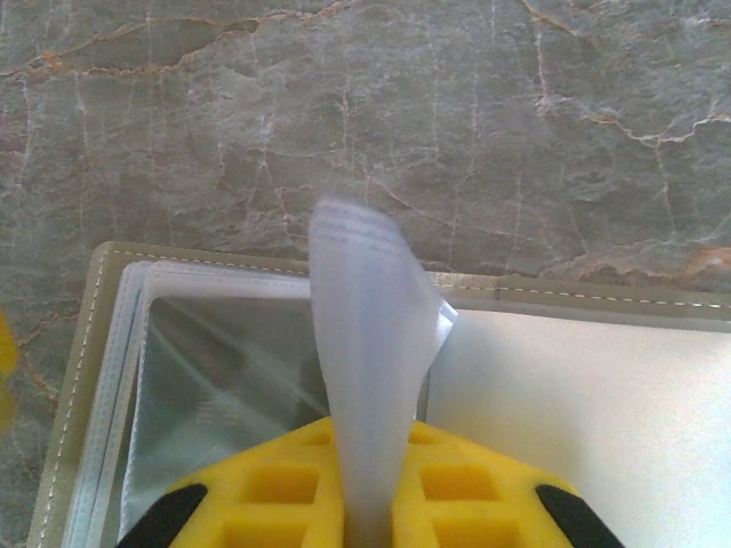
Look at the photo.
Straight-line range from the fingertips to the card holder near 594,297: 5.8 cm.
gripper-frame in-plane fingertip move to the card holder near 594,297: 5.0 cm right, 2.4 cm up.
